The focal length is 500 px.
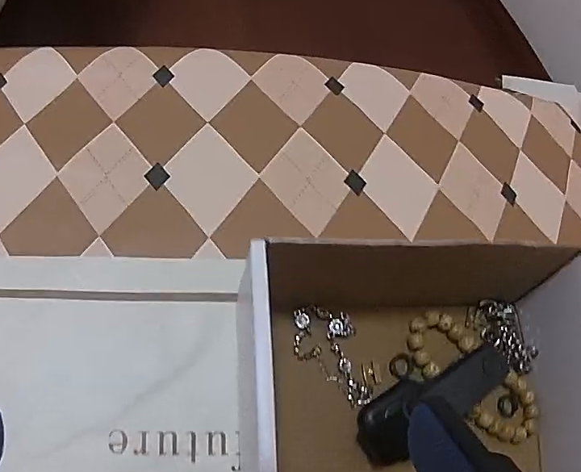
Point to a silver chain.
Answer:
[328,346]

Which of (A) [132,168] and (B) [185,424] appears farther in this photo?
(A) [132,168]

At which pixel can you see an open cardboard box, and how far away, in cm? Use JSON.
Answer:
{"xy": [570, 354], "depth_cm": 23.3}

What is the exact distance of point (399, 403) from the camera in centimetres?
20.6

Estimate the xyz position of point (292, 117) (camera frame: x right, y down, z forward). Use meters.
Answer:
(0.003, -0.078, 0.322)

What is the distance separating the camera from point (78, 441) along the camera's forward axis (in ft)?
0.663

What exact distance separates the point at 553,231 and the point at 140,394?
0.971 ft

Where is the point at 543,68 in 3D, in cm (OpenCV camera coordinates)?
(65.1, -41.7, 108.5)

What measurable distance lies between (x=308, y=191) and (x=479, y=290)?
0.115m

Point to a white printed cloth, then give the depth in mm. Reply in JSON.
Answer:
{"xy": [53, 354], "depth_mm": 219}

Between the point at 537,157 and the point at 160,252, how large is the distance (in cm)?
29.6

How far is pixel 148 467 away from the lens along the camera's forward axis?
0.204m

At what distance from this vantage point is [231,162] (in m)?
0.295

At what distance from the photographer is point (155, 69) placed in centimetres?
32.1

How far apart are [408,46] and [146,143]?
1.007 m

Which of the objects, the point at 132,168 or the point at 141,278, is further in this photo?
the point at 132,168

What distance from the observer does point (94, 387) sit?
0.711ft

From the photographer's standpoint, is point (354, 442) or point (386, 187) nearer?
point (354, 442)

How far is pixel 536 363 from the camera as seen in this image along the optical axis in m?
0.260

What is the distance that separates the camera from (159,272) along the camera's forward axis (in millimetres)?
253
